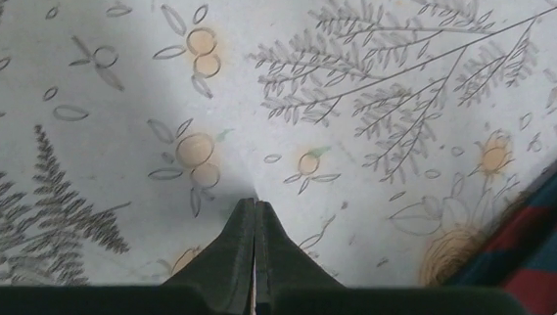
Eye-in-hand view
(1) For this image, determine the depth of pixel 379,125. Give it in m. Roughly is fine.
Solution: 0.17
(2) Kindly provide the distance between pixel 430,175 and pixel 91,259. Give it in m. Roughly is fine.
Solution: 0.14
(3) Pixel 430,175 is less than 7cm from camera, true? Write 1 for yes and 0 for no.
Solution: 0
